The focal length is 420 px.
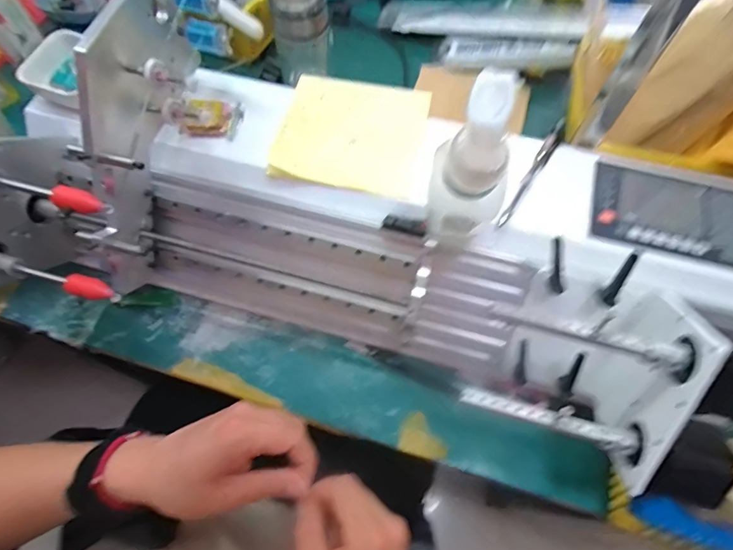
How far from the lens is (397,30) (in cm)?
79.5

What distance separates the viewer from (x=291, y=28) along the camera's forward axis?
0.527 metres

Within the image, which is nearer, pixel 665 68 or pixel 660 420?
pixel 660 420

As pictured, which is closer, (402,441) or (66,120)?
(402,441)

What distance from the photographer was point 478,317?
427 millimetres

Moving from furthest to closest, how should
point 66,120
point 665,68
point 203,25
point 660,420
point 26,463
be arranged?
1. point 66,120
2. point 665,68
3. point 203,25
4. point 26,463
5. point 660,420

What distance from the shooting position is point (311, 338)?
1.632 feet

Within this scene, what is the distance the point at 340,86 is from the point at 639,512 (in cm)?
52.8

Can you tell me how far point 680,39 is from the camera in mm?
472

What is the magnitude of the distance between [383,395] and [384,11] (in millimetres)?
734

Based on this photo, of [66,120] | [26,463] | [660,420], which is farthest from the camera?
[66,120]

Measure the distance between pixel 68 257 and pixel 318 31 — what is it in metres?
0.442

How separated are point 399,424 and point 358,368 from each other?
78 millimetres

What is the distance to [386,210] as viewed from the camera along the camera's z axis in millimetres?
424

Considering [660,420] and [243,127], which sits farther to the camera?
[243,127]

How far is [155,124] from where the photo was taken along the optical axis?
0.445m

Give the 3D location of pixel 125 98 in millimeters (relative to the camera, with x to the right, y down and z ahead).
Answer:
(-239, -175, 425)

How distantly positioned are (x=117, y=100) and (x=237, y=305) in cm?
24.6

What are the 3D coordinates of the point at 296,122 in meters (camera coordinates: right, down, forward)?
(-0.075, -0.163, 0.455)

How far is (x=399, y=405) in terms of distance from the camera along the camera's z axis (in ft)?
1.514

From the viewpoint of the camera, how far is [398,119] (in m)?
0.493

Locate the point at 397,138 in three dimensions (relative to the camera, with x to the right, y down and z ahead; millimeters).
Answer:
(37, -160, 494)

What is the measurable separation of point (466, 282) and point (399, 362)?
0.432 ft
